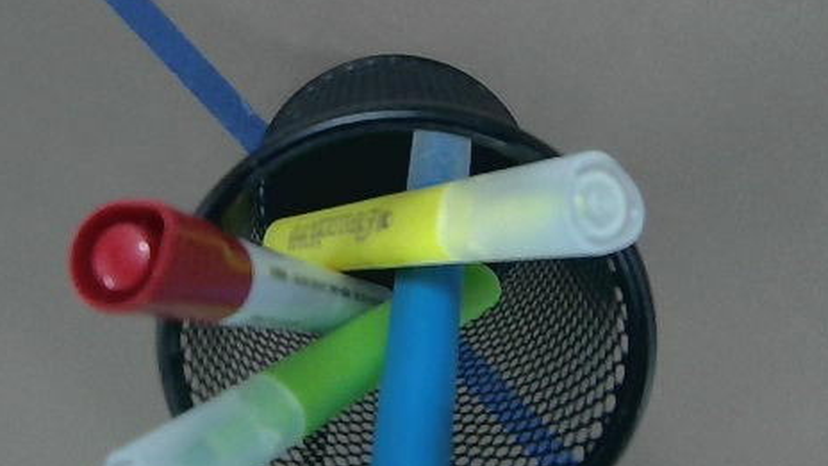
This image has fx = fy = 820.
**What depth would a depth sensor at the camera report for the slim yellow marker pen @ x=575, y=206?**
~12.5 cm

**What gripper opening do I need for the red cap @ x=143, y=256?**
~1.5 cm

